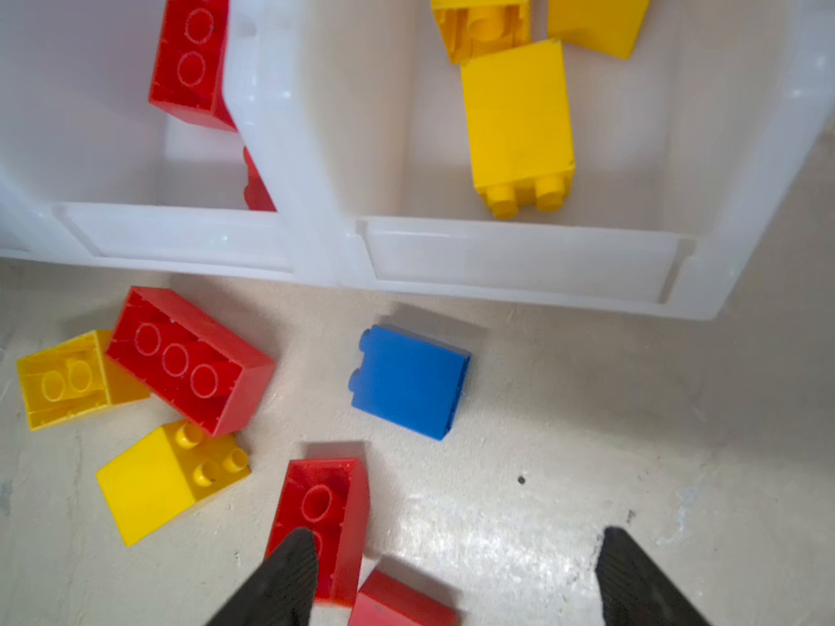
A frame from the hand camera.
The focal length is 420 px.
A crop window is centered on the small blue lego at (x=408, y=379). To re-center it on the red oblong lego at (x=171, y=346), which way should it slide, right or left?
left
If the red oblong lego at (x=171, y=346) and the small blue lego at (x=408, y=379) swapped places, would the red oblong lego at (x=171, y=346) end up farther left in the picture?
no
